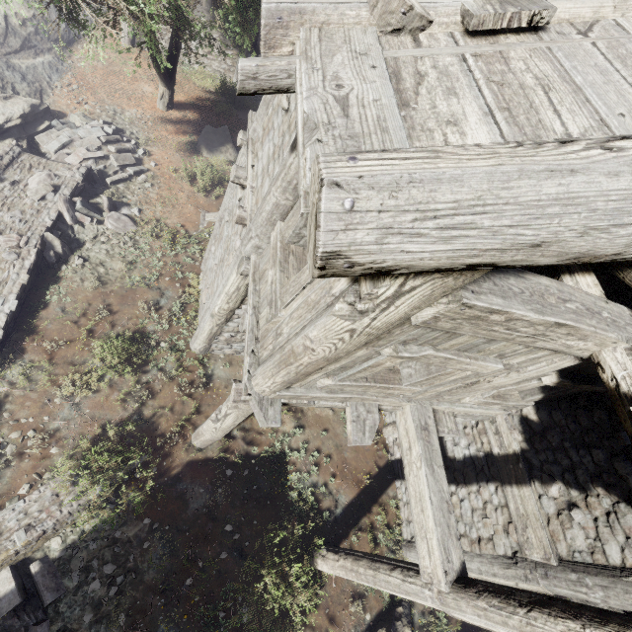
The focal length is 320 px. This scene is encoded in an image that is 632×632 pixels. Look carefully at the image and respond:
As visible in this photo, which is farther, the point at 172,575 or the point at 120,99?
the point at 120,99

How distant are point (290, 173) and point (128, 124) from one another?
12.6 meters

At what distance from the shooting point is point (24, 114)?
1005 cm

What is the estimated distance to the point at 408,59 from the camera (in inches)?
90.5

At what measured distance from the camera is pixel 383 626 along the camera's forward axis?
20.7 feet

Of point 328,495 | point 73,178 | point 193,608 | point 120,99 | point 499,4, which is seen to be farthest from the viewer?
point 120,99

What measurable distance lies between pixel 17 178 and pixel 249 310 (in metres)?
9.47

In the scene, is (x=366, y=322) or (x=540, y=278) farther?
(x=540, y=278)

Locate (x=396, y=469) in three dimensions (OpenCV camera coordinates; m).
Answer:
(2.06, 3.93, 8.09)

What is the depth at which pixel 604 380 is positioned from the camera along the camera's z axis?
112 inches

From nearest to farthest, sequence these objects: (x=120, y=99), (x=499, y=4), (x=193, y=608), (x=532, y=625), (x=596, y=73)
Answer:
(x=596, y=73)
(x=499, y=4)
(x=532, y=625)
(x=193, y=608)
(x=120, y=99)

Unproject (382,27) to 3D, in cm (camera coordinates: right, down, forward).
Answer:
(51, -222, 243)

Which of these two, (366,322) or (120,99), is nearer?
(366,322)

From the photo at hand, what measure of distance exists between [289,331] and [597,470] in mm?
4921

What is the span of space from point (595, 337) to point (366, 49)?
9.39ft

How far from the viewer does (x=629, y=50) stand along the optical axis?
2221 mm

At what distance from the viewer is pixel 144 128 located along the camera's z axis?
1256cm

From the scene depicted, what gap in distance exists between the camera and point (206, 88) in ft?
50.9

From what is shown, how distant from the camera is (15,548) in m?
5.38

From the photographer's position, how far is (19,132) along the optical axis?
32.7 feet

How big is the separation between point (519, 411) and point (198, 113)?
53.7 feet

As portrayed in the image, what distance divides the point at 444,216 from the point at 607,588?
5.99m

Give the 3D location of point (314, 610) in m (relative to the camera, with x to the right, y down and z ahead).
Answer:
(-0.03, 5.85, 6.27)
